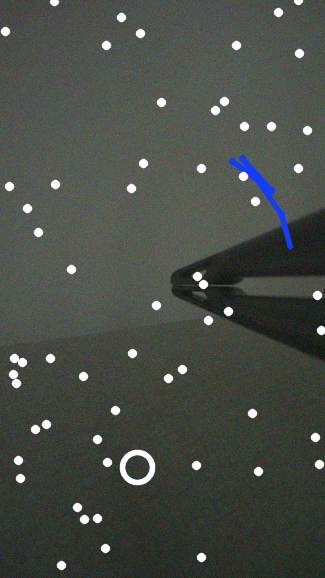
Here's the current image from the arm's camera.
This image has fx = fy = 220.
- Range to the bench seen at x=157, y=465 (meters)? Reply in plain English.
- It's about 0.151 meters away.
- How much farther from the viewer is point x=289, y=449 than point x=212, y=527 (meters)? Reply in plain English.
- 0.049 meters farther.
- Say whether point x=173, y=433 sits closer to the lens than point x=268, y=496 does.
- No.
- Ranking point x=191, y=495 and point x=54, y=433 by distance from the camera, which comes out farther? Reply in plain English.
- I think point x=54, y=433.
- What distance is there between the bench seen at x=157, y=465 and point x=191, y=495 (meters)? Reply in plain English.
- Roughly 0.030 meters in a straight line.
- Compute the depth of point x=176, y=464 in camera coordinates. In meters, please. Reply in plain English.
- Looks like 0.151 meters.
